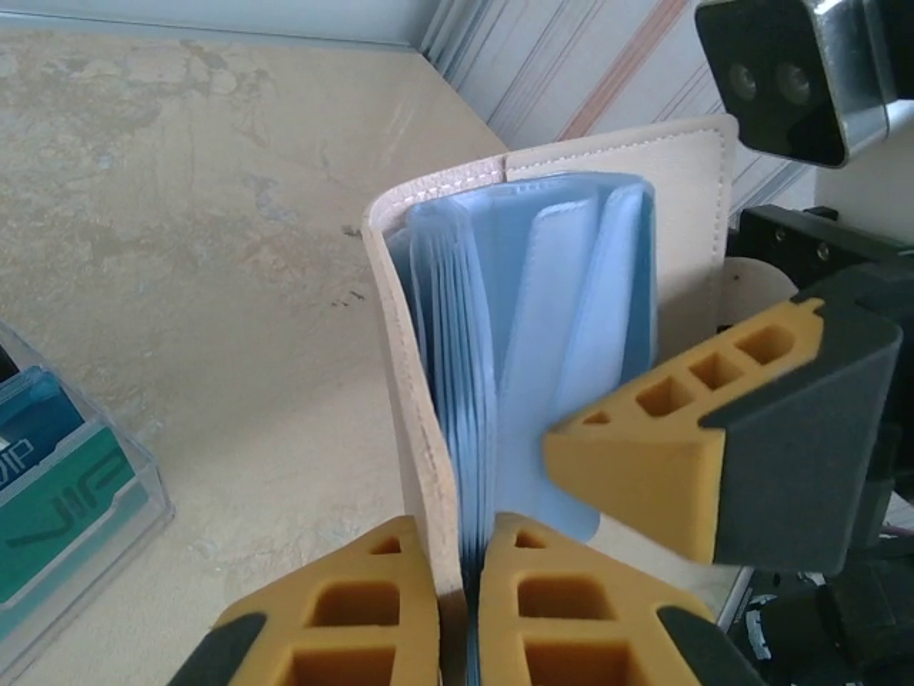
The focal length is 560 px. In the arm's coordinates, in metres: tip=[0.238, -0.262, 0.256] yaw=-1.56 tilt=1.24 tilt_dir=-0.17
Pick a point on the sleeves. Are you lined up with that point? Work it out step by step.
Sleeves: at (573, 286)
Going straight down, the gripper lands: below the image
Offset right in the image ≈ 0.009 m
Offset up in the image ≈ 0.040 m
Image right, in the arm's axes = (cos(yaw), sin(yaw)) = (cos(-1.56), sin(-1.56)) = (0.011, -1.000)
Image up, in the arm's axes = (-sin(yaw), cos(yaw)) = (1.000, 0.011)
Move = offset right × image right + offset up × image up = 0.009 × (0.011, -1.000) + 0.040 × (1.000, 0.011) = (0.040, -0.009) m
Target = tip + move = (0.238, -0.262) + (0.040, -0.009) = (0.278, -0.271) m
Length of the move = √(0.040² + (-0.009)²) = 0.041 m
Lined up (within 0.02 m)? 0.041 ≥ 0.02, so no
